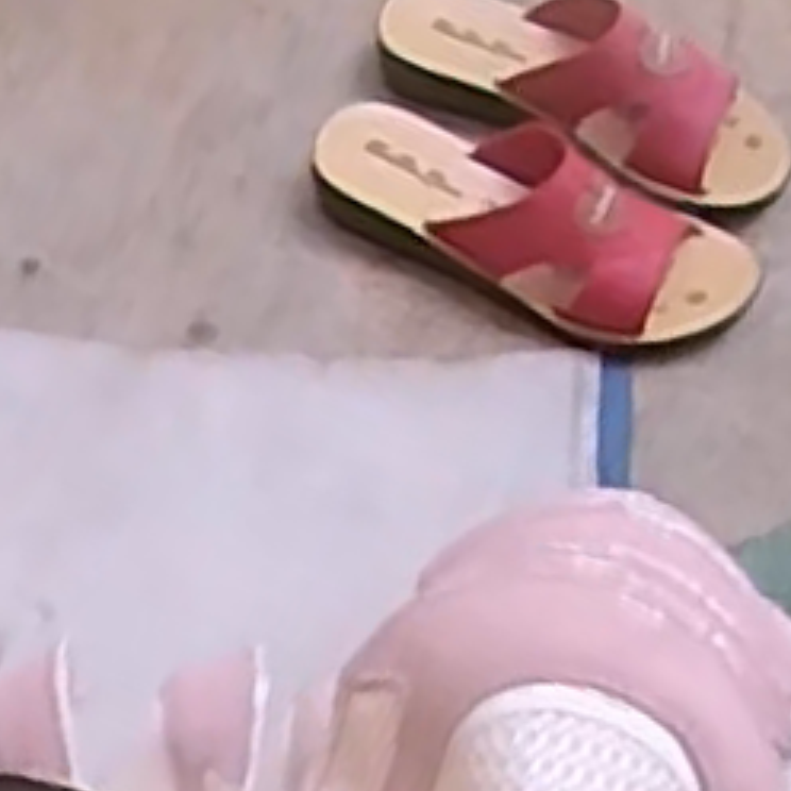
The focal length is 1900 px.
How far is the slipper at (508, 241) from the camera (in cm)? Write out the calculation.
Edges: (328, 117), (732, 320)
Physical size across the view ≈ 22.7 cm
Size in pixels = √((732 - 328)² + (320 - 117)²) = 452 px
Depth = focal length × physical size / size in pixels = 1900 × 22.7 / 452 = 95.4 cm
